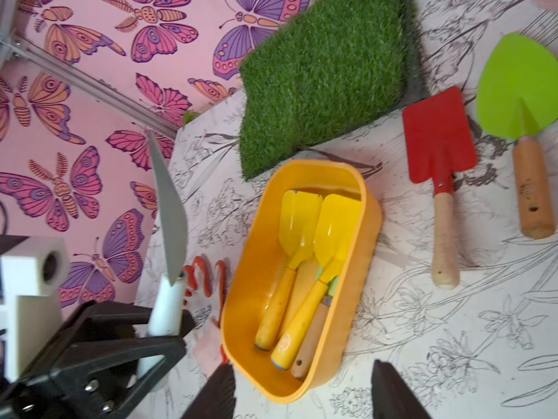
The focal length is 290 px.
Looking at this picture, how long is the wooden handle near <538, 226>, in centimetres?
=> 8.7 cm
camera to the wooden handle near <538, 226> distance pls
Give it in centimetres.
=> 22.0 cm
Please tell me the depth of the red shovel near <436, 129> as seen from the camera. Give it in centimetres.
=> 32.0 cm
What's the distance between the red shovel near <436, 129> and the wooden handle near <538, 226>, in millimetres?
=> 142 mm
